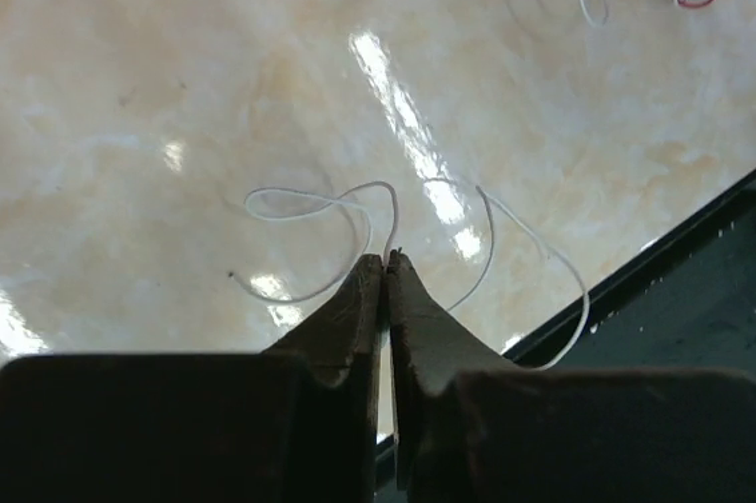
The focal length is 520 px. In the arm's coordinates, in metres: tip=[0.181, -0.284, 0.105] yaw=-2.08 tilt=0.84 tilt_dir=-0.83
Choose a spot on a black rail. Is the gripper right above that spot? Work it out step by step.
Black rail: pixel (708, 266)
Where the gripper would land: (320, 227)
Gap right in the image ≈ 0.234 m
Gap up in the image ≈ -0.034 m
Image right, in the arm's axes = (cos(yaw), sin(yaw)) = (cos(-2.08), sin(-2.08)) = (-0.487, -0.873)
Image up, in the arm's axes = (-sin(yaw), cos(yaw)) = (0.873, -0.487)
Move = gap right · image right + gap up · image up = 0.234 · (-0.487, -0.873) + (-0.034) · (0.873, -0.487) = (-0.144, -0.188) m
New position = tip + move = (0.181, -0.284) + (-0.144, -0.188) = (0.037, -0.472) m
Length of the move = √((-0.144)² + (-0.188)²) = 0.237 m
Lined up (within 0.02 m)? 0.237 ≥ 0.02, so no
